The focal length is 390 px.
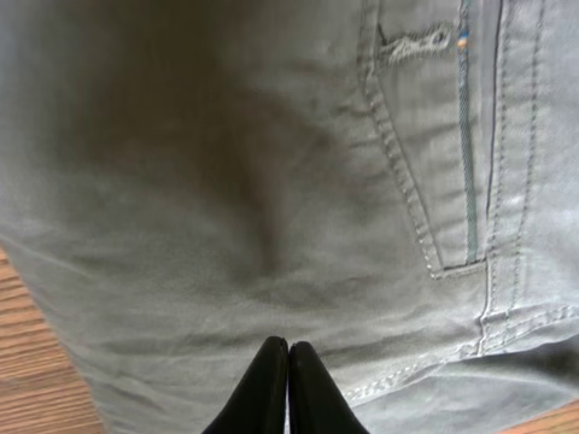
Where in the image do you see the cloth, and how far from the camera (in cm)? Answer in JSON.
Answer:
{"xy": [205, 181], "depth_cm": 12.7}

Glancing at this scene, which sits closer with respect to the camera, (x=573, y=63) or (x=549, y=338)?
(x=573, y=63)

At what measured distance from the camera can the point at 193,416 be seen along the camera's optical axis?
17.2 cm

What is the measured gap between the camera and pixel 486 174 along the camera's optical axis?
0.134 meters

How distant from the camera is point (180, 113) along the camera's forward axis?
0.116 metres

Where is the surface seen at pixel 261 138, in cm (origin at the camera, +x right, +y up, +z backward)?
(-0.9, 2.5, -12.2)

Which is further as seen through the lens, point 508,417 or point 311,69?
point 508,417

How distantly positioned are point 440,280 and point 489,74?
0.076 metres

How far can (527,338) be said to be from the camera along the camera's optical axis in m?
0.173

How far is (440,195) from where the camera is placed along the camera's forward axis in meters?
0.136

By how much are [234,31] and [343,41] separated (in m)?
0.030

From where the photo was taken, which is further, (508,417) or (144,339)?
(508,417)

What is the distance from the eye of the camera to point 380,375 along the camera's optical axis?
0.171 metres

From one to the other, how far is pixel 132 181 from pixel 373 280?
0.093 meters

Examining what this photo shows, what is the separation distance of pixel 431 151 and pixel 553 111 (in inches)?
1.63

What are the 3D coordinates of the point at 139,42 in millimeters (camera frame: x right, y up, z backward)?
(-40, 47, -105)

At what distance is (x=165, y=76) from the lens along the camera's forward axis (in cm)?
11.0

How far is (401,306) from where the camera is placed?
0.156 meters
